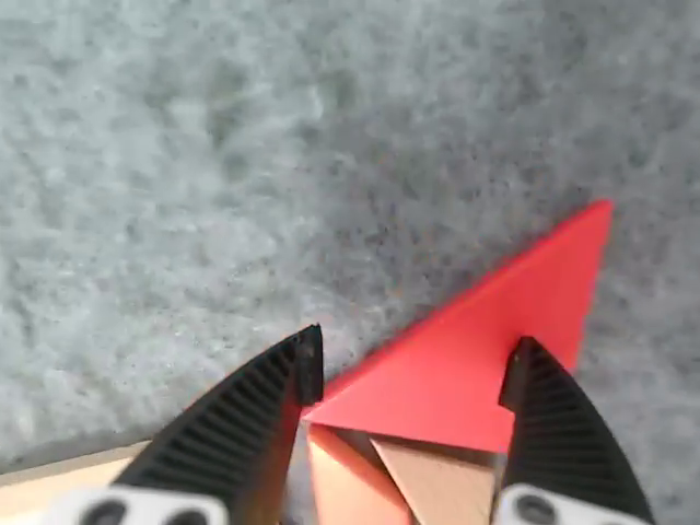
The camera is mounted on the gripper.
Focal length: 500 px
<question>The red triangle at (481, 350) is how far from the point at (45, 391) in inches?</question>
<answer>5.1 in</answer>
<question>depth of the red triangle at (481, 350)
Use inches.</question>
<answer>4.8 in</answer>
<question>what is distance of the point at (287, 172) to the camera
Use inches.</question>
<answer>5.1 in</answer>
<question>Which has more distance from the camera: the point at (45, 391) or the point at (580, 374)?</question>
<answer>the point at (45, 391)</answer>
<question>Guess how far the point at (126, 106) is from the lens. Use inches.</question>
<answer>5.2 in</answer>
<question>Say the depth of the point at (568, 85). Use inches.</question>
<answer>4.6 in</answer>
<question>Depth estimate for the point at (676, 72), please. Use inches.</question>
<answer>4.5 in</answer>
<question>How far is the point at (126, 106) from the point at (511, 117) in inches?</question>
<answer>3.9 in</answer>
